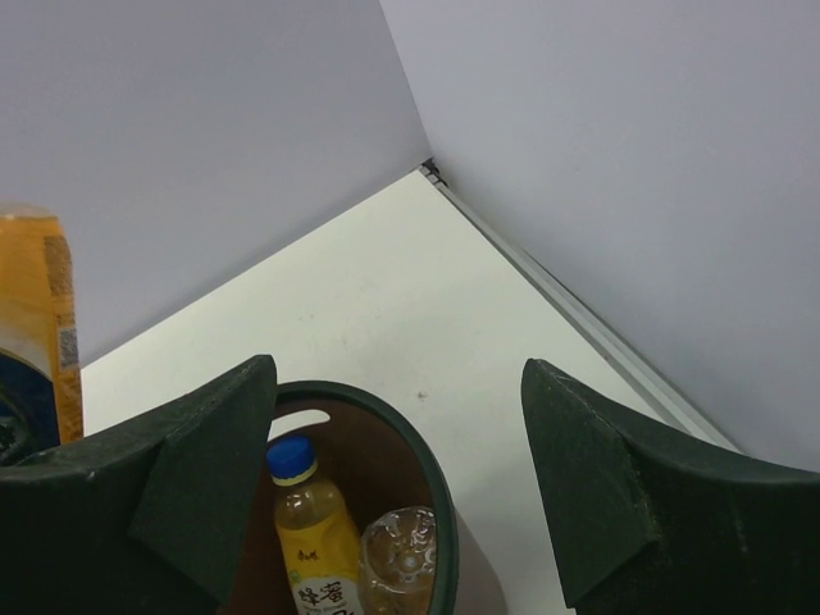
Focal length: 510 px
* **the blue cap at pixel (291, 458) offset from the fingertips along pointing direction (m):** 0.053
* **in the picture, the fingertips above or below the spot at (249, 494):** above
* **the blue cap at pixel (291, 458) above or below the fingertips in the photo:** below
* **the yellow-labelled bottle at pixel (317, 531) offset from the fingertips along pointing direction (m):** 0.017
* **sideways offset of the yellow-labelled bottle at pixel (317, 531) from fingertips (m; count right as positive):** -0.056
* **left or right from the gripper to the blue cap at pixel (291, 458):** left
